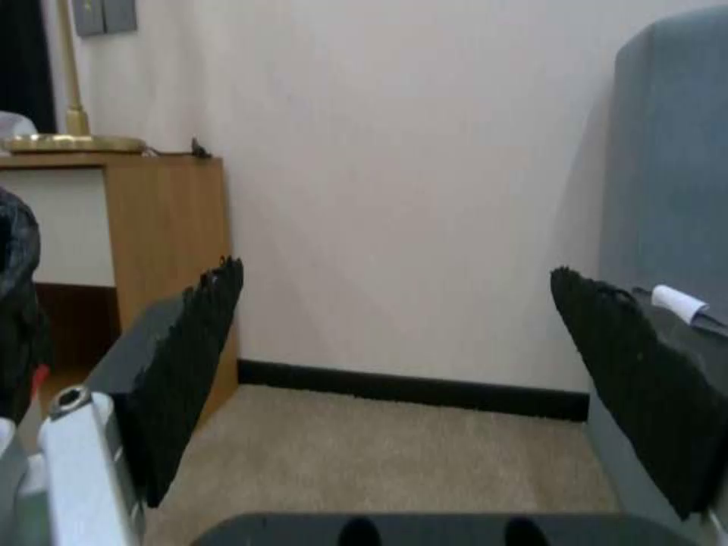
[request] How far away from the viewer does the spot at (572, 228) sit? Measure in cm.
[reply] 74.4
[request] Find the depth of the spot at (607, 347). Measure in cm.
[reply] 10.3
[request] What distance separates the spot at (101, 59) from the camera? Measure in cm.
[reply] 93.6
